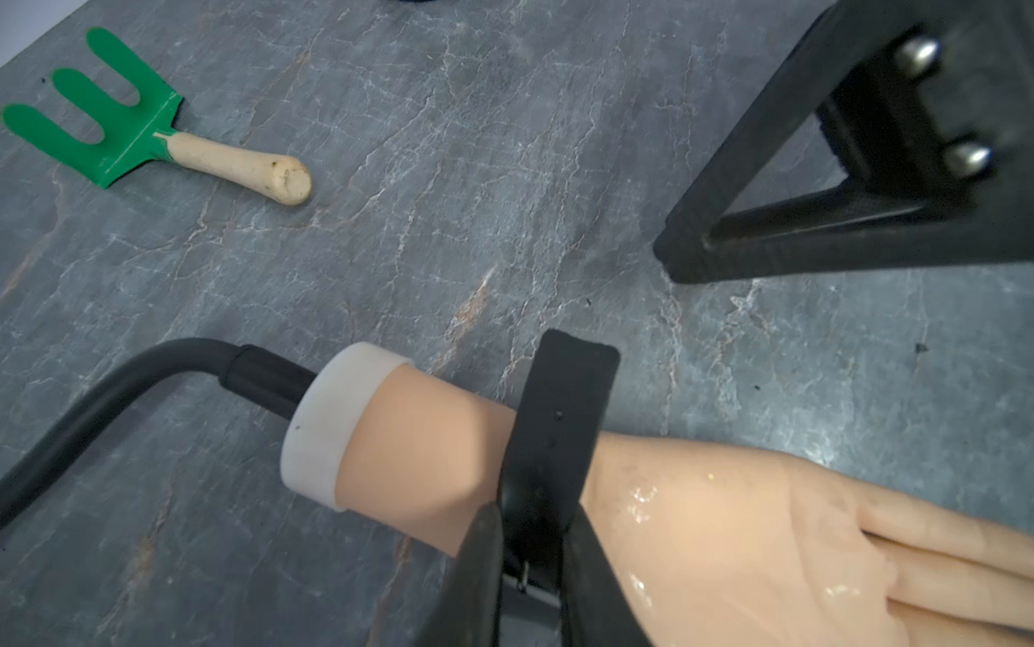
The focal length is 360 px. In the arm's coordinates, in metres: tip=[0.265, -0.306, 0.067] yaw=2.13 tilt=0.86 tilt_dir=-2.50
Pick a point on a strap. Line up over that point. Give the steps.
Strap: pixel (559, 425)
Going straight down, the gripper lands at: (522, 524)
Gap right in the picture ≈ 0.010 m
Gap up in the picture ≈ 0.021 m
Picture right, in the arm's axes = (cos(yaw), sin(yaw)) = (cos(2.13), sin(2.13)) = (-0.531, 0.848)
Picture up, in the arm's axes = (-sin(yaw), cos(yaw)) = (-0.848, -0.531)
Move = gap right × picture right + gap up × picture up = 0.010 × (-0.531, 0.848) + 0.021 × (-0.848, -0.531) = (-0.023, -0.003) m
New position = tip + move = (0.265, -0.306) + (-0.023, -0.003) = (0.242, -0.309) m
Distance to move = √((-0.023)² + (-0.003)²) = 0.023 m
Lined up to begin with (within 0.02 m)? 0.023 ≥ 0.02, so no
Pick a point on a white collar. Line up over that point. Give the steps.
White collar: pixel (330, 425)
Going straight down, the gripper lands at: (522, 524)
Gap right in the picture ≈ -0.055 m
Gap up in the picture ≈ 0.024 m
Picture right, in the arm's axes = (cos(yaw), sin(yaw)) = (cos(2.13), sin(2.13)) = (-0.531, 0.848)
Picture up, in the arm's axes = (-sin(yaw), cos(yaw)) = (-0.848, -0.531)
Move = gap right × picture right + gap up × picture up = -0.055 × (-0.531, 0.848) + 0.024 × (-0.848, -0.531) = (0.009, -0.059) m
New position = tip + move = (0.265, -0.306) + (0.009, -0.059) = (0.274, -0.365) m
Distance to move = √(0.009² + (-0.059)²) = 0.060 m
Lined up to begin with (within 0.02 m)? 0.060 ≥ 0.02, so no
